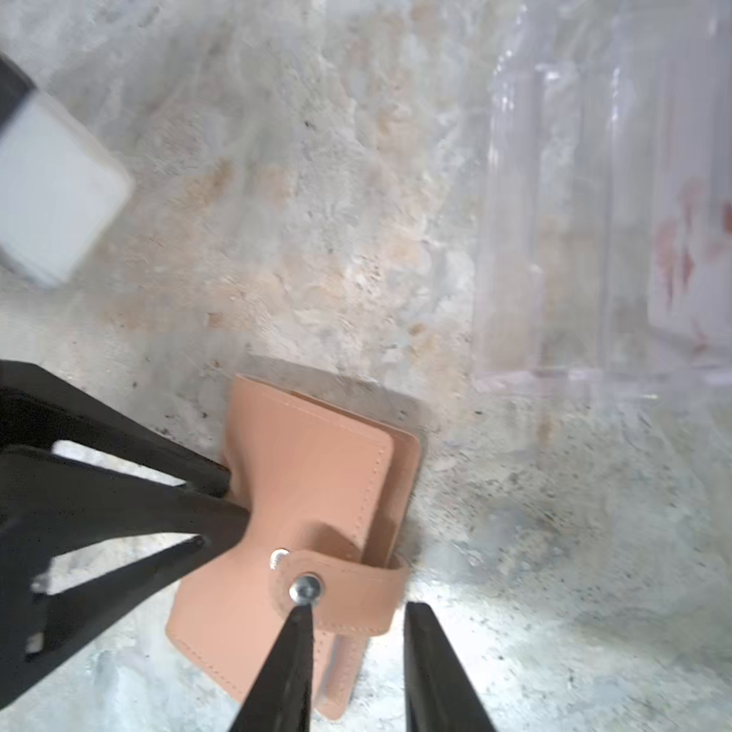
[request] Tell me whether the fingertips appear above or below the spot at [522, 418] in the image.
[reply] below
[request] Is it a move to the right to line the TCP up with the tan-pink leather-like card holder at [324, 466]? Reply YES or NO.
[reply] NO
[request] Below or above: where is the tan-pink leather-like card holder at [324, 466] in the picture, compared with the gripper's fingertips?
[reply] above
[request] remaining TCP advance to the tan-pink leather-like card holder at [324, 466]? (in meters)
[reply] 0.056
